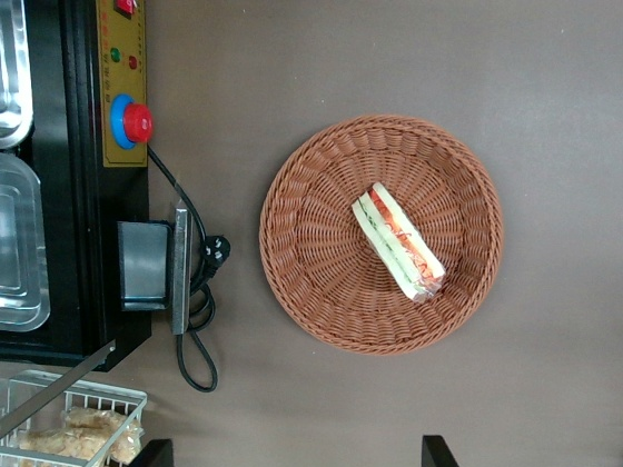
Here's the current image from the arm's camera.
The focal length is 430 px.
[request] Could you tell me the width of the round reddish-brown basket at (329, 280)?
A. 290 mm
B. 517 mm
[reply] A
